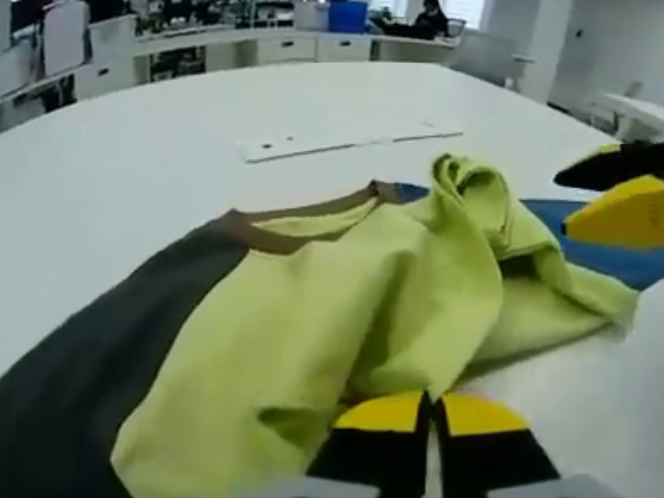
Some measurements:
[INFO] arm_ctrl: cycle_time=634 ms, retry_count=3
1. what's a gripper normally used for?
Grasping and holding objects
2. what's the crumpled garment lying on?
It's lying on a white tabletop.
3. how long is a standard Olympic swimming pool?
A standard Olympic pool is 50 metres long.
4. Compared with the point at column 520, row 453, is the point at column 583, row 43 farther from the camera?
yes
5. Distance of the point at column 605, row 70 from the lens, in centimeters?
about 310.2 centimetres
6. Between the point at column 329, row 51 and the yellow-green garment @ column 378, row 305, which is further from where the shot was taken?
the point at column 329, row 51
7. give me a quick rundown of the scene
A crumpled shirt with a yellow-green body and a dark sleeve is spread on a white table, with black and yellow gripper tips at the bottom and right edges. Behind it is an office-like room with more white desks, a blue container and a person in dark clothes sitting at the back.
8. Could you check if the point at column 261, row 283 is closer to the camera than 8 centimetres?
no
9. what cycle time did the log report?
The log reported a cycle time of 634 ms.
